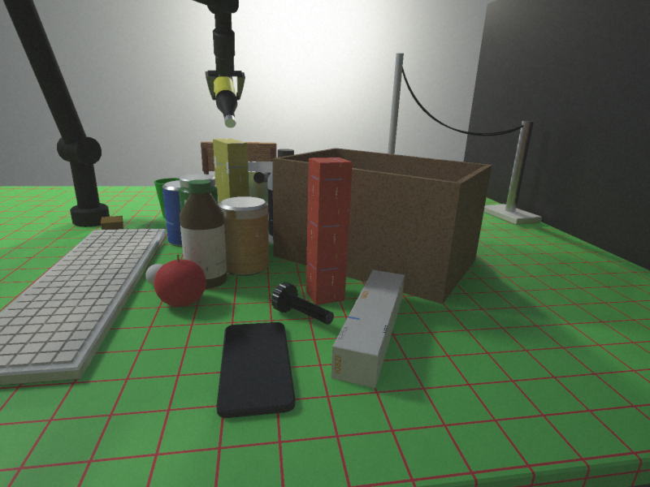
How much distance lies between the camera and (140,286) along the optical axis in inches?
23.03

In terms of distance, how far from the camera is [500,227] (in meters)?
0.919

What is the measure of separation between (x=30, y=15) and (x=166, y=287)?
543 millimetres

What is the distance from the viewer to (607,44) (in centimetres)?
78.1

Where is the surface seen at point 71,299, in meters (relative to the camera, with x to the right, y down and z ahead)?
(-0.319, 0.071, 0.509)

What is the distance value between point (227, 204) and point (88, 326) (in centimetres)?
24.4

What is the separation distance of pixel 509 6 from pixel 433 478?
1.190 m

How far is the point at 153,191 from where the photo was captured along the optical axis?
3.696ft

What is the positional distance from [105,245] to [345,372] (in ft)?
1.641

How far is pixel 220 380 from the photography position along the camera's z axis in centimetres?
38.8

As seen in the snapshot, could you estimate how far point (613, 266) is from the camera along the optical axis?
2.359 feet

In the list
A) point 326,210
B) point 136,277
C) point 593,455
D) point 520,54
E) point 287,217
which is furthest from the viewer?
point 520,54

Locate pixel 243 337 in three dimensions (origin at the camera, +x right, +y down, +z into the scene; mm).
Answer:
(-92, 106, 457)

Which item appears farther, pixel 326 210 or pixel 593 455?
pixel 326 210

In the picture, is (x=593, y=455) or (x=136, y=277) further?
(x=136, y=277)

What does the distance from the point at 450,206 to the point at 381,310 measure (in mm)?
168

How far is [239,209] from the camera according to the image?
59.0 centimetres

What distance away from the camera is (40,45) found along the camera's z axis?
2.254 ft

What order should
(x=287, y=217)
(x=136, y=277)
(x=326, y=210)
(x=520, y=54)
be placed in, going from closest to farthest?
(x=326, y=210)
(x=136, y=277)
(x=287, y=217)
(x=520, y=54)

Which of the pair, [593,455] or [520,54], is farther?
[520,54]

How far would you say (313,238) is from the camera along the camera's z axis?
1.744ft

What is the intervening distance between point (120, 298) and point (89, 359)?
0.390ft

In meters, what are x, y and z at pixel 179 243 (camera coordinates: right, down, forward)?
(-0.262, 0.001, 0.730)
